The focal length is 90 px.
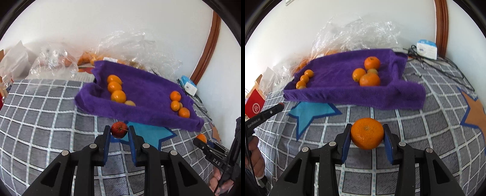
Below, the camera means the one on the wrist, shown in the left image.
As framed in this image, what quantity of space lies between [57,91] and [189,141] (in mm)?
369

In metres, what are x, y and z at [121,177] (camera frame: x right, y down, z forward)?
(0.003, 0.109, 0.108)

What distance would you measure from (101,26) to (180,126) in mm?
479

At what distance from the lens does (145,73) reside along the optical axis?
0.324 m

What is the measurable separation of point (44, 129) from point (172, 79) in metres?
0.552

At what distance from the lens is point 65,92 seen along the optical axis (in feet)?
0.632

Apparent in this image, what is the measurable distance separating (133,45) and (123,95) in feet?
0.957

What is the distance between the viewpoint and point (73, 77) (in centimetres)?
24.9

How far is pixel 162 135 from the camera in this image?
0.185m

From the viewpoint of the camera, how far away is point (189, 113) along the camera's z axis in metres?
0.221

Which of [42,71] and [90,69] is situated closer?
[42,71]

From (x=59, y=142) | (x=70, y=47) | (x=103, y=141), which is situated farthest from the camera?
(x=70, y=47)

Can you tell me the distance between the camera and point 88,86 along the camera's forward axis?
0.175 metres

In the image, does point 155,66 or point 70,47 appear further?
point 155,66

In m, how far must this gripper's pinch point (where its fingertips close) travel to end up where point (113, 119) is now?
0.054

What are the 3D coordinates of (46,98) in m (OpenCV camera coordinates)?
(-0.168, -0.015, 0.167)

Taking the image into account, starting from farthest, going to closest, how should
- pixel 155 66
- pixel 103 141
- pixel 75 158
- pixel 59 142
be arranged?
pixel 155 66 > pixel 59 142 > pixel 103 141 > pixel 75 158

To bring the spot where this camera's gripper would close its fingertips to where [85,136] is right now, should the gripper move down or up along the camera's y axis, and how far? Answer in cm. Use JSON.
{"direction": "down", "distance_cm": 1.9}

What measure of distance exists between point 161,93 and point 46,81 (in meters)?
0.366

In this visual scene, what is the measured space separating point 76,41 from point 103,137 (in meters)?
0.442

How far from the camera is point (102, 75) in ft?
0.814

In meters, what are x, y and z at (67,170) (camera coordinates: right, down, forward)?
(-0.038, 0.048, 0.047)

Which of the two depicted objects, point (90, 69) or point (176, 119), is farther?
point (90, 69)

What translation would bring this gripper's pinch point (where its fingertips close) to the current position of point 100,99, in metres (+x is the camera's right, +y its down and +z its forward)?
(-0.033, -0.045, 0.032)

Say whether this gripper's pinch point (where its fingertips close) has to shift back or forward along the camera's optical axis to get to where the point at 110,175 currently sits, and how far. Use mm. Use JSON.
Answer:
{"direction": "back", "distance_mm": 23}

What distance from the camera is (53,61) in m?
0.214

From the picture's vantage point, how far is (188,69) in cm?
49.6
